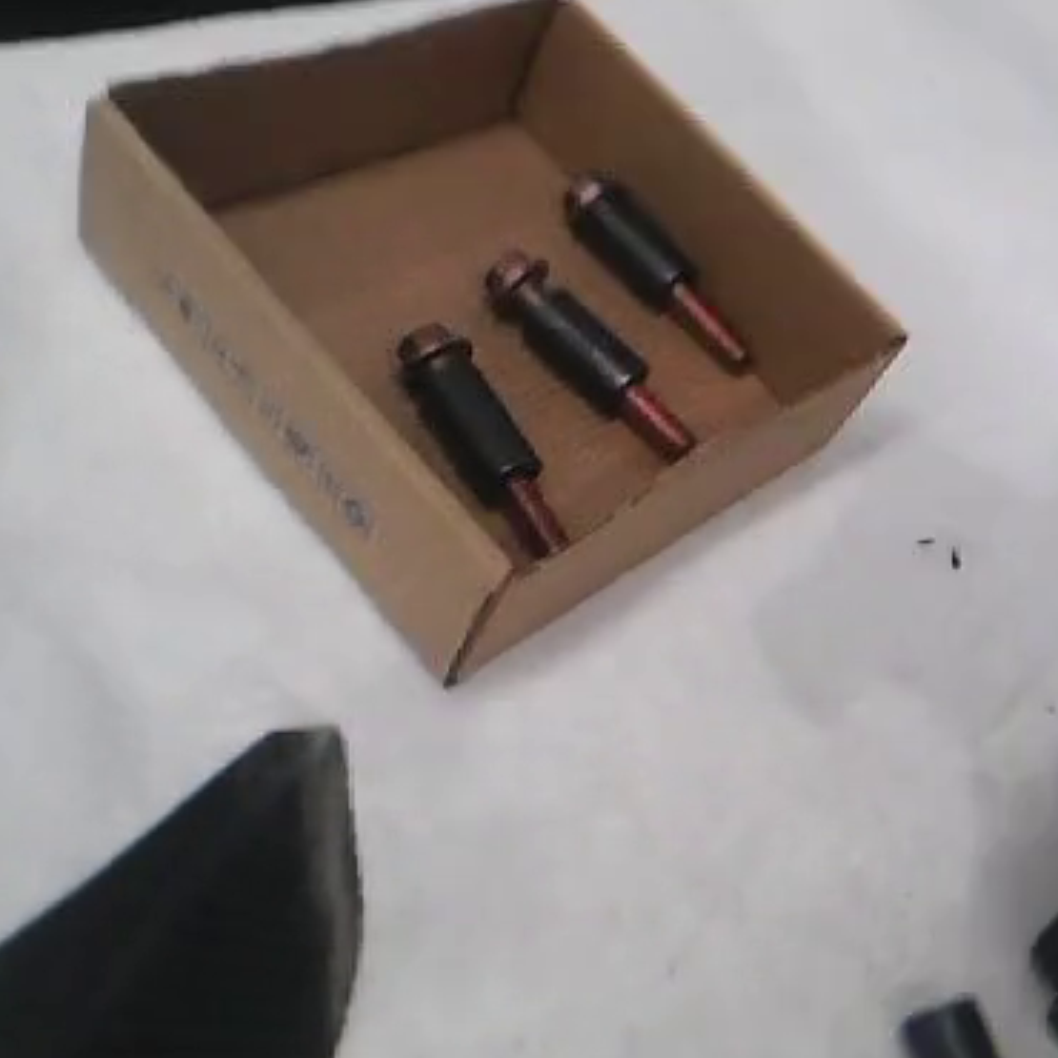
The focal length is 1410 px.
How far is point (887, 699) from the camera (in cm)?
35.9
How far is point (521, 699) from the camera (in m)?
0.320
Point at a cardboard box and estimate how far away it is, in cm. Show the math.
Location: (295, 210)
Edges: (295, 57), (690, 528)
Span in pixels = √((690 − 295)² + (528 − 57)²) = 615 px
True span ≈ 15.4 cm
Depth = focal length × true span ÷ span in pixels = 1410 × 15.4 ÷ 615 = 35.3 cm
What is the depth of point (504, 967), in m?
0.285
